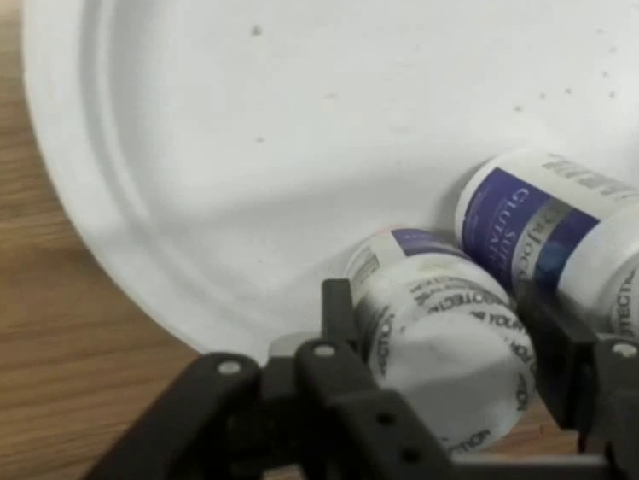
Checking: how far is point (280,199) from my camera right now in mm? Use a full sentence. The estimated depth of point (280,199) from the camera is 219 millimetres.
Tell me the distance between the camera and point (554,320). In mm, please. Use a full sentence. The image puts point (554,320) at a depth of 141 millimetres.
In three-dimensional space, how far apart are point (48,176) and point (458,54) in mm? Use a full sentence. Point (458,54) lies at a distance from point (48,176) of about 145 millimetres.
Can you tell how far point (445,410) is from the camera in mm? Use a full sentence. From the viewpoint of this photo, point (445,410) is 145 millimetres away.
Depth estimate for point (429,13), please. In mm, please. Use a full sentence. In camera coordinates, point (429,13) has a depth of 205 millimetres.
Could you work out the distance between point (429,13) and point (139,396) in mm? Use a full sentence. The distance from point (429,13) to point (139,396) is 174 millimetres.
